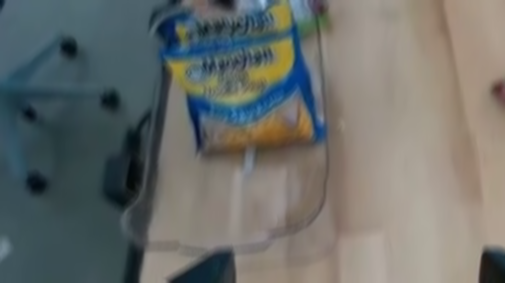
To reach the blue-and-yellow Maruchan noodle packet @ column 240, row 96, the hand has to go left.
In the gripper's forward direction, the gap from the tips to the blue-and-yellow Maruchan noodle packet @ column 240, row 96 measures 0.36 m.
